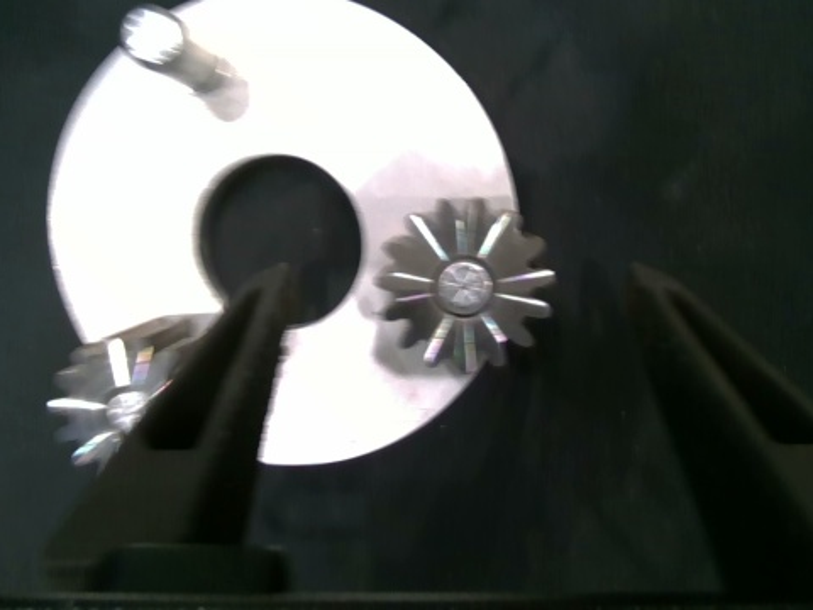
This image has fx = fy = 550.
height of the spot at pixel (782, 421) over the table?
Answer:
approx. 8.3 cm
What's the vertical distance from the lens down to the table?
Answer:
approx. 16.6 cm
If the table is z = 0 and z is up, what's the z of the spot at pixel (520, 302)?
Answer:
approx. 3.1 cm
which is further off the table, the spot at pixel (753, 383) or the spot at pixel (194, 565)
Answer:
the spot at pixel (194, 565)
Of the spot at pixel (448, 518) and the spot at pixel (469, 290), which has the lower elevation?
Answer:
the spot at pixel (448, 518)
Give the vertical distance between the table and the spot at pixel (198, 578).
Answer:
approx. 11.2 cm
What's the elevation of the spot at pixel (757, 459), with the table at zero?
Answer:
approx. 9.1 cm
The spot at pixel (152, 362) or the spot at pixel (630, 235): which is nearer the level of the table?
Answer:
the spot at pixel (630, 235)
